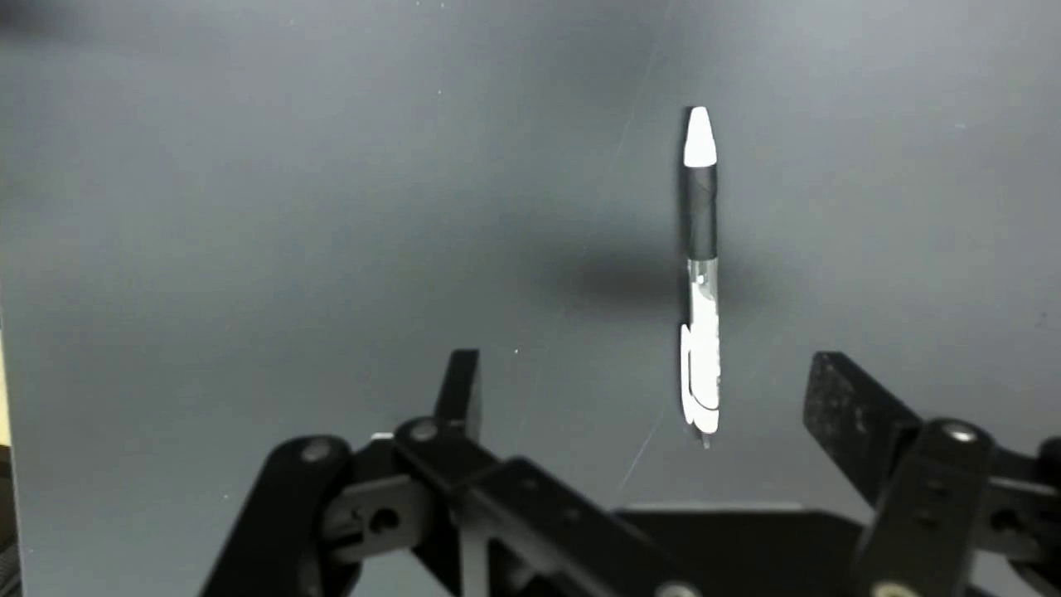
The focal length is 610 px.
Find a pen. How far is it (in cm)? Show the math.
Location: (701, 367)
Opposite edges: (700, 107), (700, 431)
Span in pixels = 431 − 107 = 324 px
Physical span ≈ 13.3 cm
Distance from the camera = focal length × physical span / span in pixels = 610 × 13.3 / 324 = 25.0 cm
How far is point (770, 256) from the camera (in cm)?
23.1
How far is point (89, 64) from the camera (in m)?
0.23
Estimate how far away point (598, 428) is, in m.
0.27
